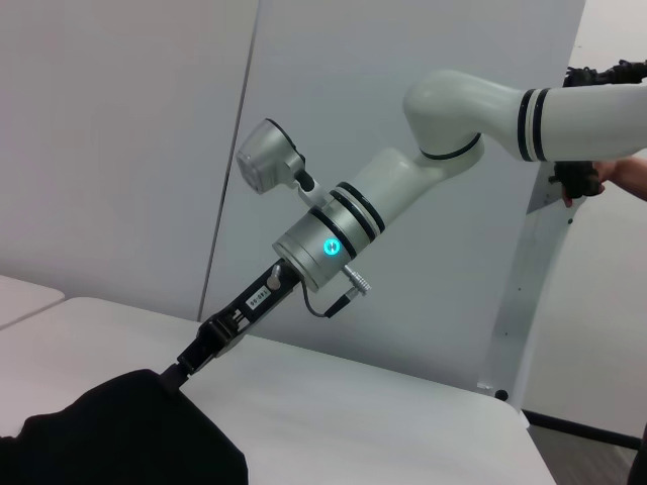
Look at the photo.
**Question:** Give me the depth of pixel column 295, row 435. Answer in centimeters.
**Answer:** 56.4cm

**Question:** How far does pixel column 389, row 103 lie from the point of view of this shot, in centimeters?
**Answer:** 75.4cm

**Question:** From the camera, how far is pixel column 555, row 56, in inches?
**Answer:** 28.7in

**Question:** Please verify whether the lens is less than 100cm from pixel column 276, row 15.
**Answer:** Yes

